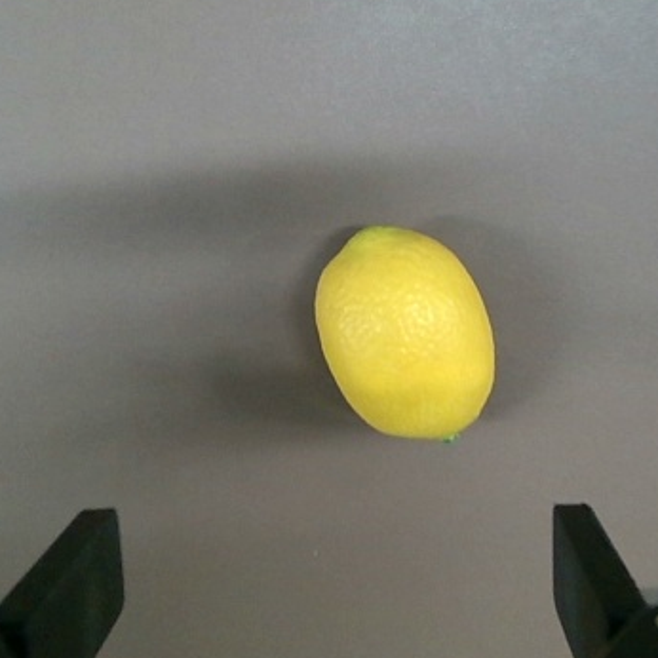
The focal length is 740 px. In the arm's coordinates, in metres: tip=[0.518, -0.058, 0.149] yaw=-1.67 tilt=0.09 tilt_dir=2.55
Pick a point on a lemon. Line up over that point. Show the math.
Lemon: at (402, 316)
Spot straight below the gripper: (366, 356)
Error right in the picture ~ 0.014 m
Error up in the picture ~ 0.014 m
Picture right, in the arm's axes = (cos(yaw), sin(yaw)) = (cos(-1.67), sin(-1.67)) = (-0.099, -0.995)
Picture up, in the arm's axes = (-sin(yaw), cos(yaw)) = (0.995, -0.099)
Move = error right * picture right + error up * picture up = 0.014 * (-0.099, -0.995) + 0.014 * (0.995, -0.099) = (0.013, -0.015) m
Target = tip + move = (0.518, -0.058) + (0.013, -0.015) = (0.531, -0.073) m
Length of the move = sqrt(0.013**2 + (-0.015)**2) = 0.01985 m
Lined up before moving (within 0.02 m)? 0.01985 < 0.02, so yes
